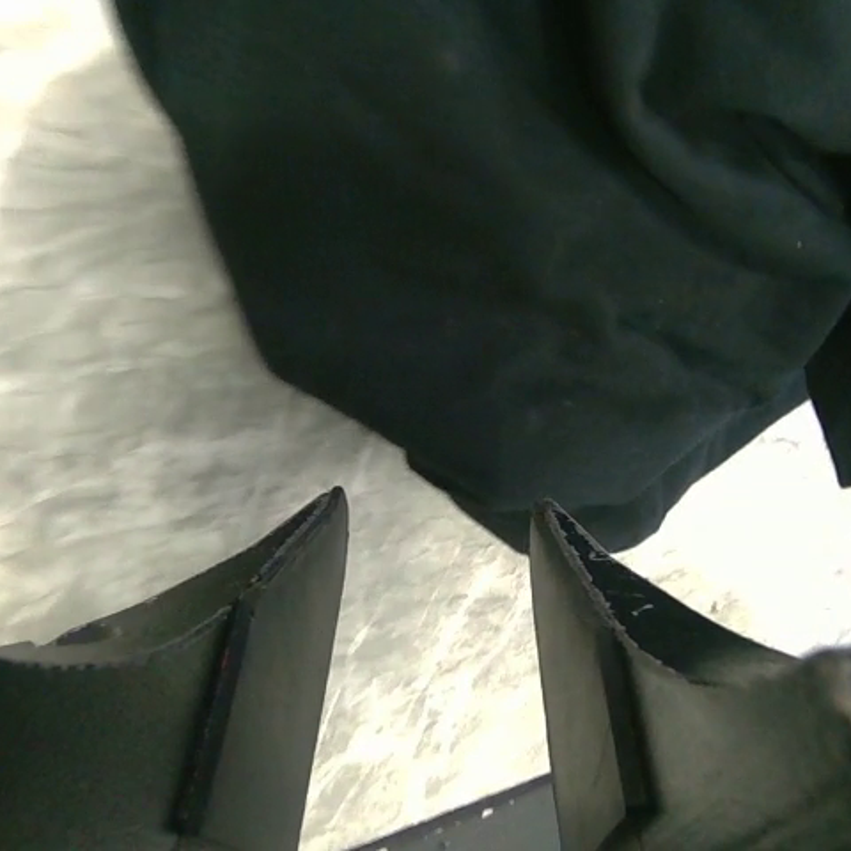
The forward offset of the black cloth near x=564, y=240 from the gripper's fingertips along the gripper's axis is 44 mm.
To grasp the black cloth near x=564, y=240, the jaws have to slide right.
